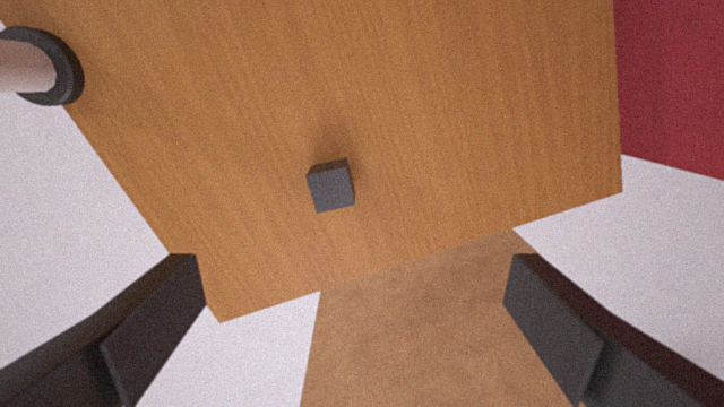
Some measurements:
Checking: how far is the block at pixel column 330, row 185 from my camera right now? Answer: It's roughly 383 mm from the lens.
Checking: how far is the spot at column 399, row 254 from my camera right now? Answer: It's roughly 485 mm from the lens.
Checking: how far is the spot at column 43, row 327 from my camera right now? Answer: It's roughly 1460 mm from the lens.
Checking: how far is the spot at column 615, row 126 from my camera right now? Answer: It's roughly 413 mm from the lens.
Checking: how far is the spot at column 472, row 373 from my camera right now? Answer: It's roughly 628 mm from the lens.
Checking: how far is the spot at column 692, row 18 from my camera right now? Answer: It's roughly 380 mm from the lens.
